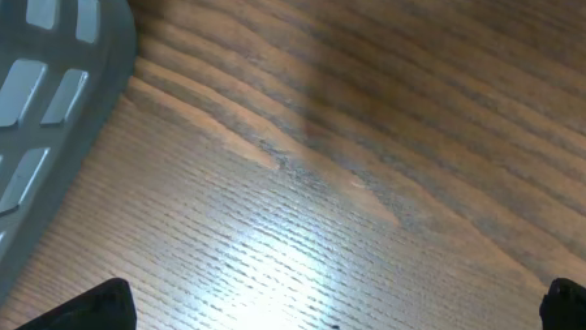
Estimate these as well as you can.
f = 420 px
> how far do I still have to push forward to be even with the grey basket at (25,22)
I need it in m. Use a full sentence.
Projected onto the approach axis, the distance from the fingertips to the grey basket at (25,22) comes to 0.053 meters.
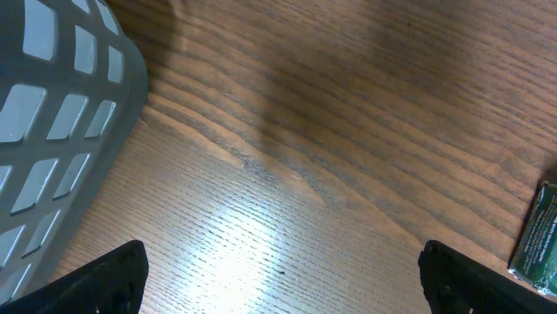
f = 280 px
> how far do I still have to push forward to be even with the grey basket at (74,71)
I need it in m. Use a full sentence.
Projected onto the approach axis, the distance from the fingertips to the grey basket at (74,71) comes to 0.053 meters.
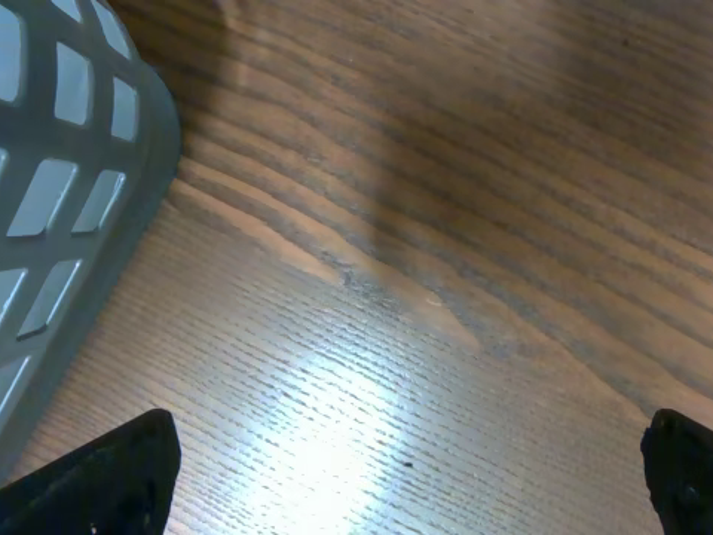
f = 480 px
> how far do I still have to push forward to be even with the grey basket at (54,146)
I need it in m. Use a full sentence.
Projected onto the approach axis, the distance from the fingertips to the grey basket at (54,146) comes to 0.052 meters.
